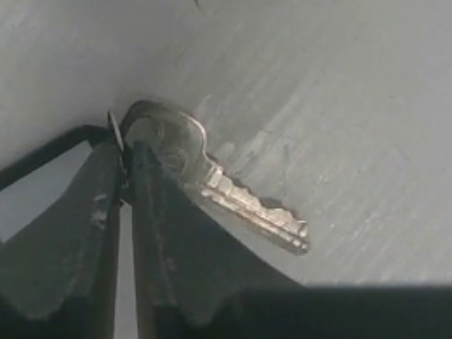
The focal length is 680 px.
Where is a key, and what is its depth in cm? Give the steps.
Position in the image: (169, 131)
Opposite edges: (134, 107), (300, 252)
Span in pixels = √((300 - 134)² + (252 - 107)²) = 220 px
Actual span ≈ 5.2 cm
Depth = focal length · actual span / span in pixels = 680 · 5.2 / 220 = 16.1 cm
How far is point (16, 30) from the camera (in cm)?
15.0
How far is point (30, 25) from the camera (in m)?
0.150
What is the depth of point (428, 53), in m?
0.154
